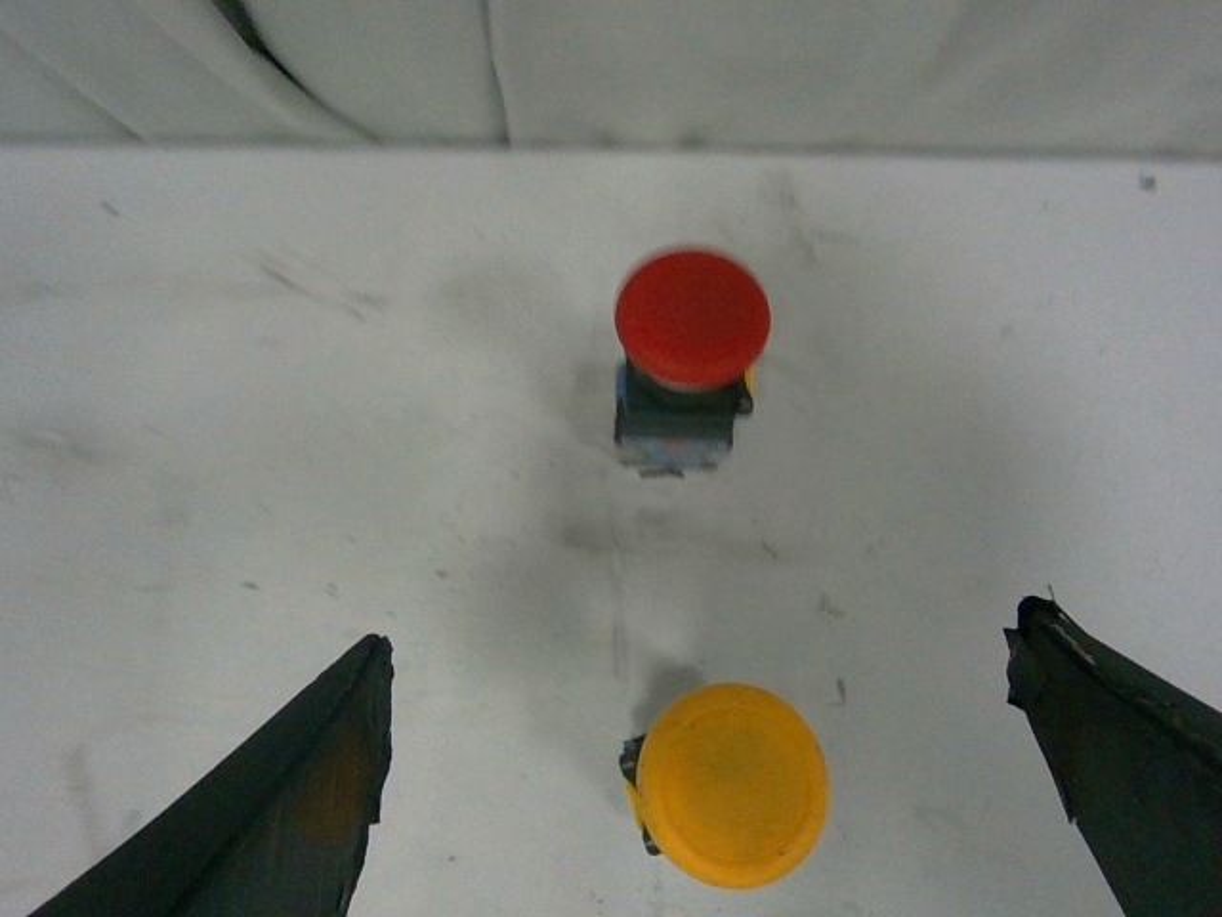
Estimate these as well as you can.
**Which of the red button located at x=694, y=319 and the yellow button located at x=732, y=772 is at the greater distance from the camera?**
the red button

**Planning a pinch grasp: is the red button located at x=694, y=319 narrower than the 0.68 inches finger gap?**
no

